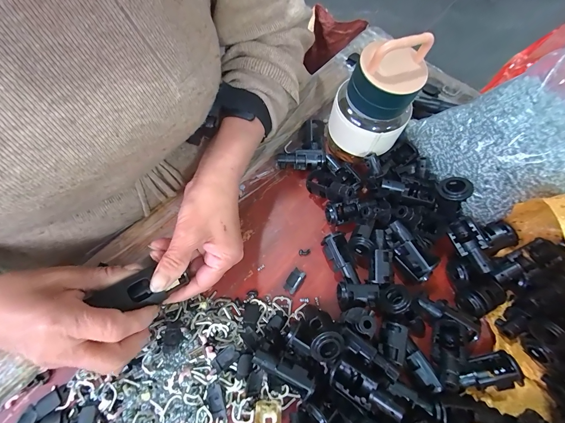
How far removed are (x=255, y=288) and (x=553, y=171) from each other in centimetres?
27.2

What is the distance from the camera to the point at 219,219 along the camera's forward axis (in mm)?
220

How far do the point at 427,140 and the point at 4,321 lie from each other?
0.377m

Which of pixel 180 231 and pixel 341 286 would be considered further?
pixel 341 286

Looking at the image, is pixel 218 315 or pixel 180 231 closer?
pixel 180 231

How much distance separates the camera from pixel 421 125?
0.298 m

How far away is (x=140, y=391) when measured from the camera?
228 millimetres

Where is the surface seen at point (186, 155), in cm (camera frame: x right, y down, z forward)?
(-9.9, -5.7, 28.0)

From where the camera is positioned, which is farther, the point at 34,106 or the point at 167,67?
the point at 167,67

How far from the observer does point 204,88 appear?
202 millimetres

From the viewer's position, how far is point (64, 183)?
0.170m

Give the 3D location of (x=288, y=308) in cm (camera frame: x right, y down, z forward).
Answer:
(0.5, 9.3, 26.2)

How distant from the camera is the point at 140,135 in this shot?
0.596ft

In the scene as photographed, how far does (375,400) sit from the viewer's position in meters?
0.195

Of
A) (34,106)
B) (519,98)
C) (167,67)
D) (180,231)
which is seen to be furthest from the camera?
(519,98)

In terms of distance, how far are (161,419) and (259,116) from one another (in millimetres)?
273

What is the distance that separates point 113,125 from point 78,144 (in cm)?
2.2

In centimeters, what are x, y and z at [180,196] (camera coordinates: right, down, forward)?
(-10.7, -1.5, 28.6)

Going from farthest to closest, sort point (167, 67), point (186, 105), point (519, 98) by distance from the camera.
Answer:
point (519, 98), point (186, 105), point (167, 67)

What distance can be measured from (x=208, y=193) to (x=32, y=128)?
4.27 inches

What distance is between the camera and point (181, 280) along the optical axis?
9.09 inches

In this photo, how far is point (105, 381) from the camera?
23.4 centimetres

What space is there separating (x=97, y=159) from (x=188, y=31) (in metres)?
0.102
